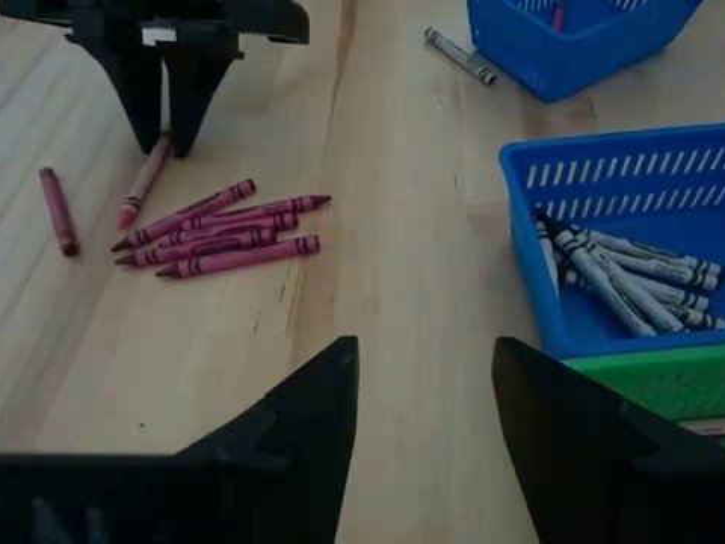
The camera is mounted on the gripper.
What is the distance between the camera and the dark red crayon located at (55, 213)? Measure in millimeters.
309 mm
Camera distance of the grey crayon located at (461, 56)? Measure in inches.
14.4 in
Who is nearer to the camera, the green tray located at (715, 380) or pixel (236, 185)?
the green tray located at (715, 380)
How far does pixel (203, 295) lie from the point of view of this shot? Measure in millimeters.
270 mm
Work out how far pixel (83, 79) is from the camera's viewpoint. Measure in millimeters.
399 mm
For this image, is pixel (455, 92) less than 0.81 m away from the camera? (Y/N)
Y
